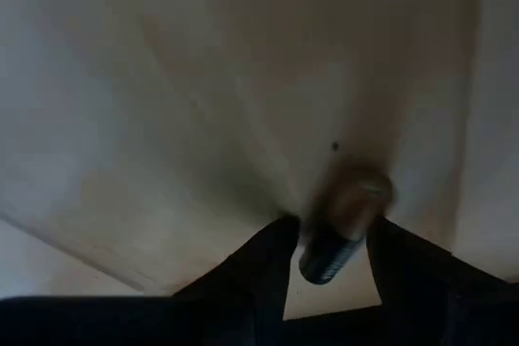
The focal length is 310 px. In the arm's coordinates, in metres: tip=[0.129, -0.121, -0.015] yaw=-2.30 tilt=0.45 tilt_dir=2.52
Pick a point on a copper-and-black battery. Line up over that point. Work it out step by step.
Copper-and-black battery: pixel (358, 197)
Going straight down, the gripper lands at: (327, 230)
Offset right in the picture: about 0.007 m
Offset up in the picture: about 0.024 m
Picture right, in the arm's axes = (cos(yaw), sin(yaw)) = (cos(-2.30), sin(-2.30)) = (-0.666, -0.746)
Picture up, in the arm's axes = (-sin(yaw), cos(yaw)) = (0.746, -0.666)
Move = offset right * picture right + offset up * picture up = 0.007 * (-0.666, -0.746) + 0.024 * (0.746, -0.666) = (0.013, -0.021) m
Target = tip + move = (0.129, -0.121) + (0.013, -0.021) = (0.142, -0.142) m
Length of the move = sqrt(0.013^2 + (-0.021)^2) = 0.025 m
Lined up before moving (within 0.02 m)? 0.025 >= 0.02, so no
